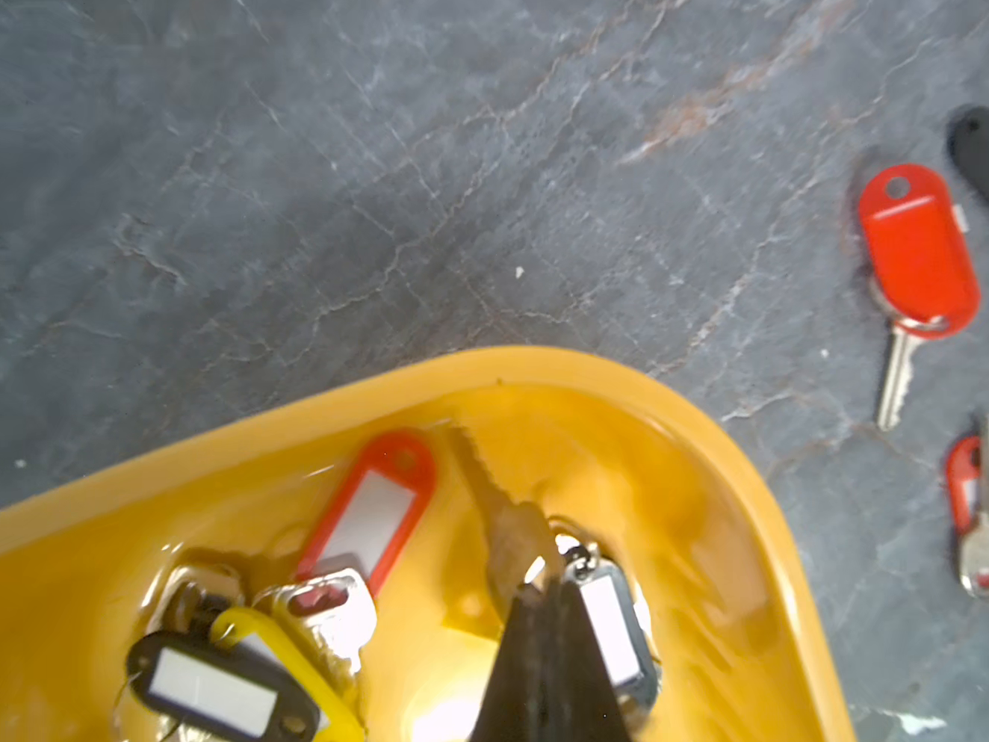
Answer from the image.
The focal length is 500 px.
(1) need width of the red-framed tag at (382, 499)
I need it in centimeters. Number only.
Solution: 2.2
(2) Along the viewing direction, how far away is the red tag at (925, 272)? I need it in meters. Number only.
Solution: 0.147
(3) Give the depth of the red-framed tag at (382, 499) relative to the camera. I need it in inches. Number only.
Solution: 5.2
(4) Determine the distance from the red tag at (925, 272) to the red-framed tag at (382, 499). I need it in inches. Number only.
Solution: 6.5
